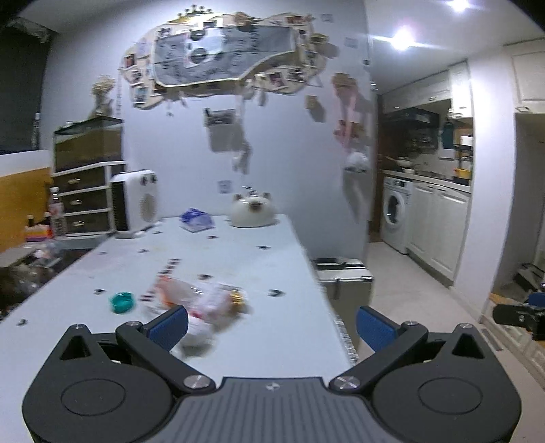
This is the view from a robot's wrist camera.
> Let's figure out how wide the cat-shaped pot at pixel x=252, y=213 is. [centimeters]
roughly 16.1 cm
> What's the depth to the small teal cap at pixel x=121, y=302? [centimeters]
roughly 41.1 cm
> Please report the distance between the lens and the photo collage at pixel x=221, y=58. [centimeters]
roughly 84.5 cm
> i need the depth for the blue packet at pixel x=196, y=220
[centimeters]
roughly 86.5 cm
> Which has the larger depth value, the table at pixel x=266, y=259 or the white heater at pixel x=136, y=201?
the white heater
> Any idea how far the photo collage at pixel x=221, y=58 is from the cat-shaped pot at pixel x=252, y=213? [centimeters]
roughly 70.2 cm
